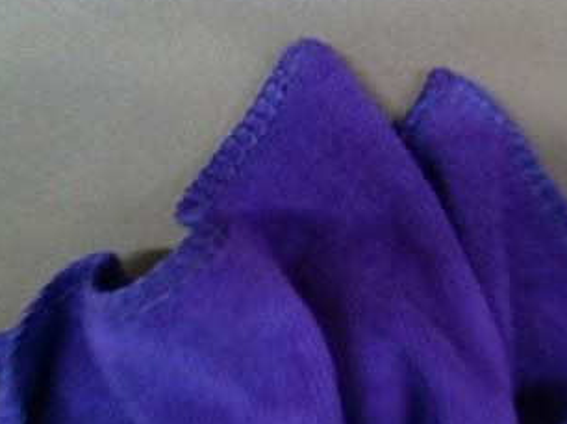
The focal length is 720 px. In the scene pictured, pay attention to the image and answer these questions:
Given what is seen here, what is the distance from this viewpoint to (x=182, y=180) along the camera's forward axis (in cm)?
16.3

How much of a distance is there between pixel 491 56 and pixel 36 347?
0.11 m

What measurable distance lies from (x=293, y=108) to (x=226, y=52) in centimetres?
2.0

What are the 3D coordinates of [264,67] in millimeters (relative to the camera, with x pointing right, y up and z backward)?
(-3, 30, -155)

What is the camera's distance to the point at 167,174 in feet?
0.54

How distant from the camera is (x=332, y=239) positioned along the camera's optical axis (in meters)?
0.15

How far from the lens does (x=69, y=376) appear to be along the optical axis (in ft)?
0.53

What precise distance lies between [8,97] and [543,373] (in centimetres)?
13.0

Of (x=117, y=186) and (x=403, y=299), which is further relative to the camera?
(x=117, y=186)

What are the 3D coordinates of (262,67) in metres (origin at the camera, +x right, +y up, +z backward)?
(-0.004, 0.030, -0.155)

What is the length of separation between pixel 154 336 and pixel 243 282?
0.065 feet

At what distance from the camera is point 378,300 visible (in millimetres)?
142

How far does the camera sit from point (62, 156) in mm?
167

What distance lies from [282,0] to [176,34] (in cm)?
2.3

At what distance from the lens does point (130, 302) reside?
0.14m

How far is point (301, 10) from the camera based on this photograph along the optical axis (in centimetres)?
15.1

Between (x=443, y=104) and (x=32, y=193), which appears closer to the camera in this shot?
(x=443, y=104)

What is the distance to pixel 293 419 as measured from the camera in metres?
0.14

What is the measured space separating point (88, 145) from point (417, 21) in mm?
75

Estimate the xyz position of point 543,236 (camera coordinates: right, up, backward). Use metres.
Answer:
(0.054, -0.005, -0.144)

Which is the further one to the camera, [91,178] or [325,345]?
[91,178]
